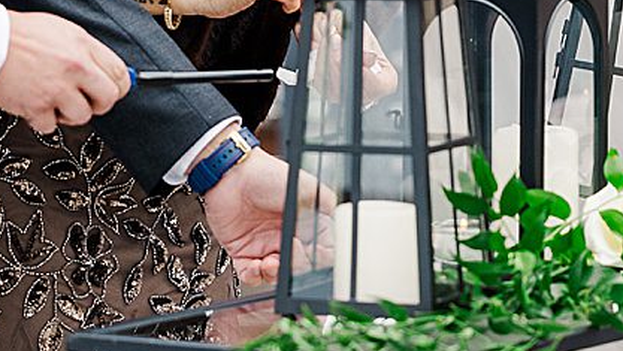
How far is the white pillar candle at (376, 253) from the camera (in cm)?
402.7
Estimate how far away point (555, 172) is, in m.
4.43
